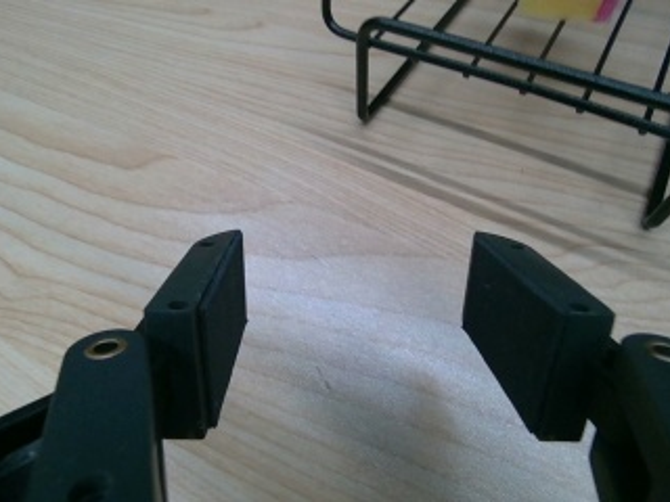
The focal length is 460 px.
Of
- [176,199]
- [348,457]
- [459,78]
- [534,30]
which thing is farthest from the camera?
[534,30]

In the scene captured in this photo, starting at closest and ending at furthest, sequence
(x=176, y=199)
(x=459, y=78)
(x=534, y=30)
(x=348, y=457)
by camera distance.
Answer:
1. (x=348, y=457)
2. (x=176, y=199)
3. (x=459, y=78)
4. (x=534, y=30)

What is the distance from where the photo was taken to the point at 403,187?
165mm

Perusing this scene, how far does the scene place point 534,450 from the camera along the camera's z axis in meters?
0.12

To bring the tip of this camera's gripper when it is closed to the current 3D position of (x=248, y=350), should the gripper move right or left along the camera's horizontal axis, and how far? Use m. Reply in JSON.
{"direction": "left", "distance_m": 0.030}

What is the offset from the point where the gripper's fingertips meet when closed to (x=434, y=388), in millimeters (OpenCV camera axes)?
(22, 31, 13)

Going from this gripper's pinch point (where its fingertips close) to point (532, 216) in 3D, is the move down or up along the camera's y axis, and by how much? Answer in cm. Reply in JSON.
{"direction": "up", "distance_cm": 1.8}

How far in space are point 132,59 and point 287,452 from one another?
7.59 inches

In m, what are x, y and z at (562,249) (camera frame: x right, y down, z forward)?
(0.073, 0.000, 0.149)

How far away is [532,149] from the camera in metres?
0.17

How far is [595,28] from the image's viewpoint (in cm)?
21.8

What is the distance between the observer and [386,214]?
0.16 meters

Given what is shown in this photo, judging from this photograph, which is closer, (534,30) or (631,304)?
(631,304)

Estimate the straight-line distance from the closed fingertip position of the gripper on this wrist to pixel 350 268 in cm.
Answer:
3.4

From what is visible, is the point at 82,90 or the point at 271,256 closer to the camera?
the point at 271,256

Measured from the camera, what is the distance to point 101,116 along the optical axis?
7.52 inches

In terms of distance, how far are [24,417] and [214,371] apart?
0.03 meters

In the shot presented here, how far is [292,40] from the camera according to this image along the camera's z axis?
219 mm

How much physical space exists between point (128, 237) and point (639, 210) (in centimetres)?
17.5

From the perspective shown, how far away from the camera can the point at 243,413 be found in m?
0.12

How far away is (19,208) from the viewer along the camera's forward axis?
6.44 inches

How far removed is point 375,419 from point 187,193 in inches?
4.05

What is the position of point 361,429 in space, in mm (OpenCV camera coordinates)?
(7, 47, 120)

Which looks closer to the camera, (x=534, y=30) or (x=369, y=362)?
(x=369, y=362)

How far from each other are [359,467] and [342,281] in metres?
0.05

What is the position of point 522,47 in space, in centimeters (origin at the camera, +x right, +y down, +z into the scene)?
(8.6, -9.4, 21.2)

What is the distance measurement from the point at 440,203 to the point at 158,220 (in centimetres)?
10.0
